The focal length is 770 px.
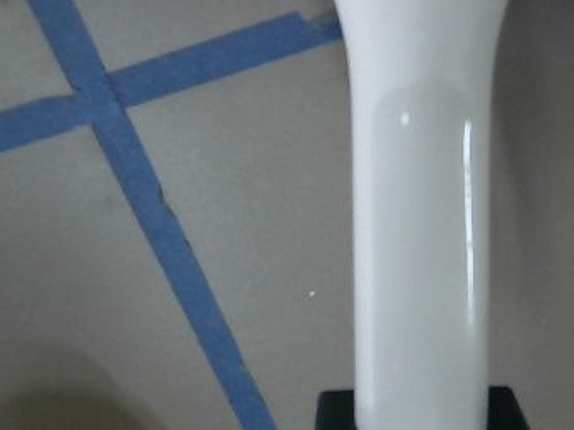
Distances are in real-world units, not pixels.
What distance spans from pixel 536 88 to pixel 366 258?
0.284 feet

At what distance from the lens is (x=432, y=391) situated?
131mm

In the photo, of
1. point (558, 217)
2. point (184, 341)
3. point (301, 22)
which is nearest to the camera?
point (301, 22)

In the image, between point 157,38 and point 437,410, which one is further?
point 157,38

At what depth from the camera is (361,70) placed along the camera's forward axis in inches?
4.87

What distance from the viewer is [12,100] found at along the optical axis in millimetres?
195

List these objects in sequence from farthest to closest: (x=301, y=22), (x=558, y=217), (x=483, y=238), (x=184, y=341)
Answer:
1. (x=184, y=341)
2. (x=558, y=217)
3. (x=301, y=22)
4. (x=483, y=238)

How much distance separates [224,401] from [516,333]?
0.299 ft

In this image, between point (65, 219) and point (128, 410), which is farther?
point (128, 410)

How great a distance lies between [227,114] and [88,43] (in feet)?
0.122

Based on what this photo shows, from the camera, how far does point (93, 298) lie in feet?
0.735

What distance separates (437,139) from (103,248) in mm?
122

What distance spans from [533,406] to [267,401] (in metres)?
0.084

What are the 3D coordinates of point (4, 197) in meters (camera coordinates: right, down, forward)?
(-0.074, -0.005, 0.208)

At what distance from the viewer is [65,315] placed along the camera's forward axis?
227 mm

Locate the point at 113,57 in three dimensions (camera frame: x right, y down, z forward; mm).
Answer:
(-42, -38, 189)

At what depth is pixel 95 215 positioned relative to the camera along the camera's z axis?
211 mm

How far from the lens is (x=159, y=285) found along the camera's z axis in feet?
0.726

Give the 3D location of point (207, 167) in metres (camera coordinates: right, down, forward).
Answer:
(-0.021, -0.012, 0.203)

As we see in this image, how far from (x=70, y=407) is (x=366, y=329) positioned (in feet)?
0.466

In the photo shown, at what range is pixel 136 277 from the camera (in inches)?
8.67

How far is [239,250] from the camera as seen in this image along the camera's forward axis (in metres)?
0.215

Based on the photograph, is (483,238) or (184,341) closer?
(483,238)
